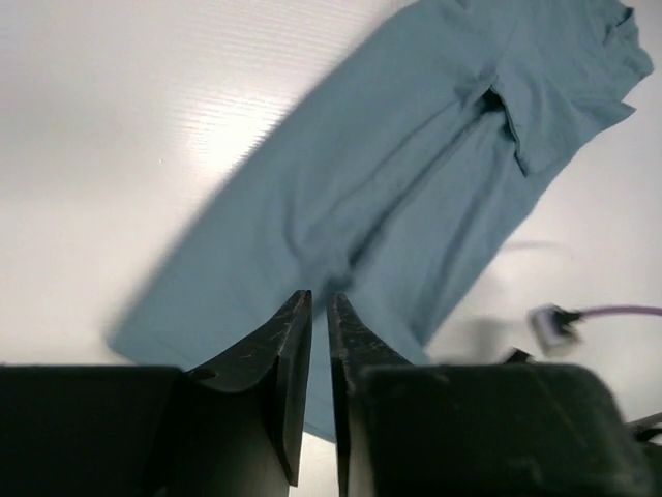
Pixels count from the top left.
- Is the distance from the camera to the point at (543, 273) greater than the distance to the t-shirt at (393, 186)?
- Yep.
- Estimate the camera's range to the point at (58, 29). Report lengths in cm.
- Approximately 25.8cm.
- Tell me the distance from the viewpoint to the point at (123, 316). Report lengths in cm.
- Approximately 28.5cm.
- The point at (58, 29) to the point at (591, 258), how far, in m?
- Approximately 0.587m.
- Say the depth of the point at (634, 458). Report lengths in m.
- Approximately 0.030m.
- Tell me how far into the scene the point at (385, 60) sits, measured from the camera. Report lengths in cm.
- Approximately 35.5cm.
